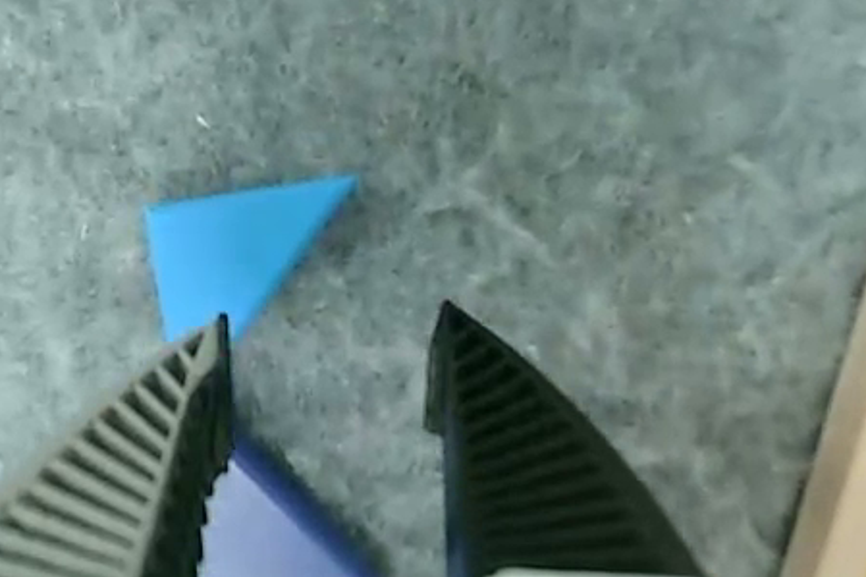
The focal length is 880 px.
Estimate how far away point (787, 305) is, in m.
0.152
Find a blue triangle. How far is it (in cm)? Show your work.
Position in the image: (222, 251)
Edges: (248, 190), (264, 302)
Size in pixels = sqrt((264 - 248)**2 + (302 - 190)**2) = 113 px
Real size ~ 1.8 cm
Distance from the camera = focal length * real size / size in pixels = 880 * 1.8 / 113 = 14.0 cm
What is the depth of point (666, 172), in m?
0.146
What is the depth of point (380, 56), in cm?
14.1
